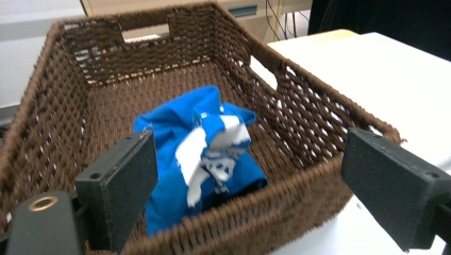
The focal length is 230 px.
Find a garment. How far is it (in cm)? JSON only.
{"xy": [209, 169], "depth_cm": 21.1}
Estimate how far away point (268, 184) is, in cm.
26.7
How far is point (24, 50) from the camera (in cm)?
114.6
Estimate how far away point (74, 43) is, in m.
0.361
